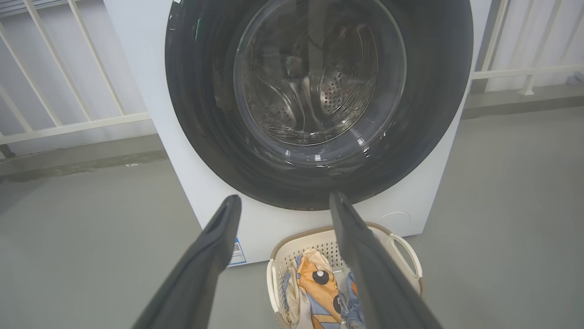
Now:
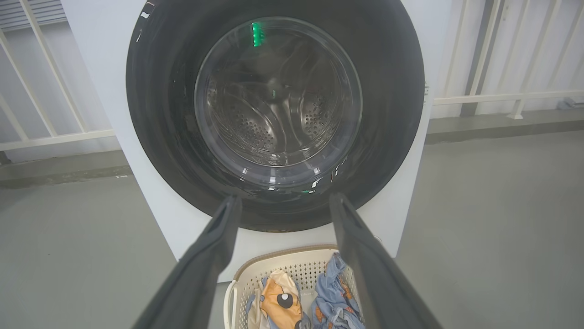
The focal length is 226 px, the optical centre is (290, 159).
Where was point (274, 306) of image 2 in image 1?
[311, 283]
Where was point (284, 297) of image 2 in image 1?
[320, 274]
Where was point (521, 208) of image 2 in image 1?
[537, 181]
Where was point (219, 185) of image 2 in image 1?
[257, 165]
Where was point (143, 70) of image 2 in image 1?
[182, 42]
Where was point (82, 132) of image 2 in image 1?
[87, 121]
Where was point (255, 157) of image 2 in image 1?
[289, 136]
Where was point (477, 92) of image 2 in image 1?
[489, 68]
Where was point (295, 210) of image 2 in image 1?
[332, 189]
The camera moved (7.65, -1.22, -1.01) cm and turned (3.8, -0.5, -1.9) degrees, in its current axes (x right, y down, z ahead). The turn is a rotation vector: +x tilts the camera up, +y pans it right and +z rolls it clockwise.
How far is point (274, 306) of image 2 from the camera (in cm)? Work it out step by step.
Same point in image 1: (311, 283)
Lens distortion: small
With the camera's turn undone = (311, 283) rotated by (-3.8, 0.5, 1.9) degrees = (309, 304)
Parallax in x = 309 − 274 = 35 px
Pixels from centre = 309 − 290 = 19 px
Depth = (focal length × move right − pixels from centre × move ahead) ÷ parallax = (226 × 7.65 − 19 × (-1.01)) ÷ 35 = (1728.9 − (-19.19)) ÷ 35 = 1748.09 ÷ 35 = 49.9 cm
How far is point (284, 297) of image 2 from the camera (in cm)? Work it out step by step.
Same point in image 1: (320, 274)
Lens distortion: small
With the camera's turn undone = (320, 274) rotated by (-3.8, 0.5, 1.9) degrees = (319, 295)
Parallax in x = 319 − 284 = 35 px
Pixels from centre = 319 − 290 = 29 px
Depth = (focal length × move right − pixels from centre × move ahead) ÷ parallax = (226 × 7.65 − 29 × (-1.01)) ÷ 35 = (1728.9 − (-29.29)) ÷ 35 = 1758.19 ÷ 35 = 50.2 cm
